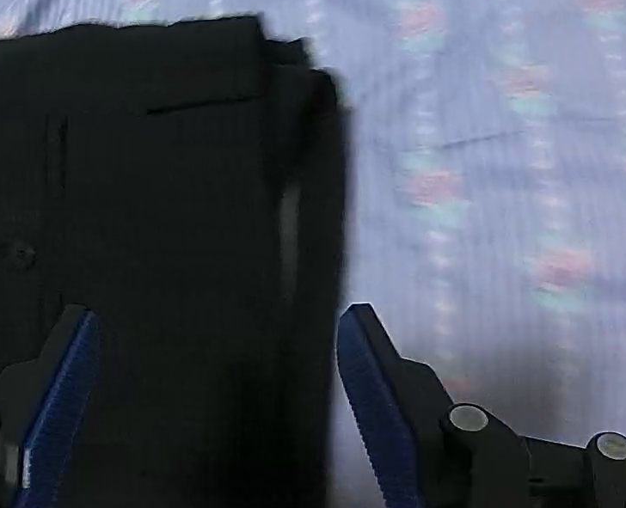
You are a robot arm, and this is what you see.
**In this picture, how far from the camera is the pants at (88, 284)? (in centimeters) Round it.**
About 22 cm.

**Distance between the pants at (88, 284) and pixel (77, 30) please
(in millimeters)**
About 138 mm.

